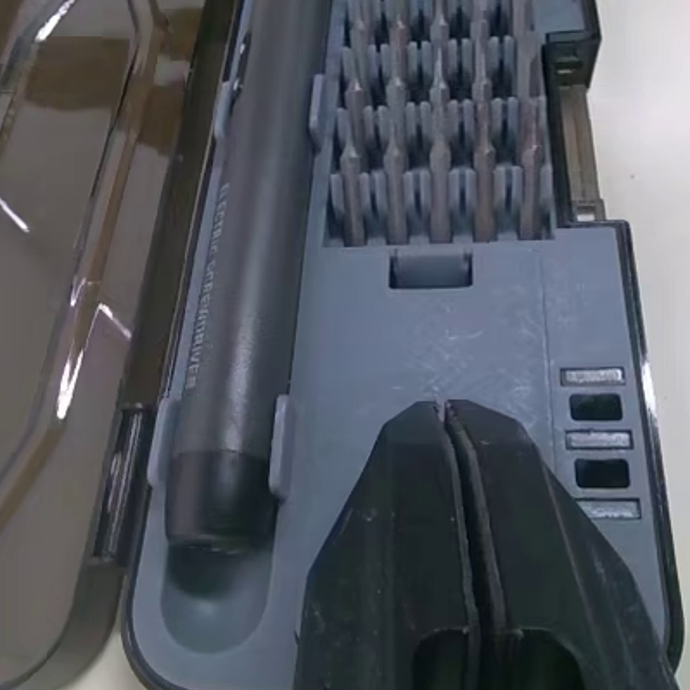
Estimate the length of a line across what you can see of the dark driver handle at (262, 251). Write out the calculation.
Physical span ≈ 1.4 cm
Edges: (218, 246), (302, 257)
Span in the image = √((302 - 218)² + (257 - 246)²) = 85 px
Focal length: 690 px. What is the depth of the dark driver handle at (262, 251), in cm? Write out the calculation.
Distance = focal length × physical span / span in the image = 690 × 1.4 / 85 = 11.4 cm
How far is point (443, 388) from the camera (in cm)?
10.7
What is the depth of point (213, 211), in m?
0.119
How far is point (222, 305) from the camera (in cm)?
10.8
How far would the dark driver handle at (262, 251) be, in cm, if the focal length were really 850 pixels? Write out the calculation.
Distance = focal length × physical span / span in the image = 850 × 1.4 / 85 = 14.0 cm
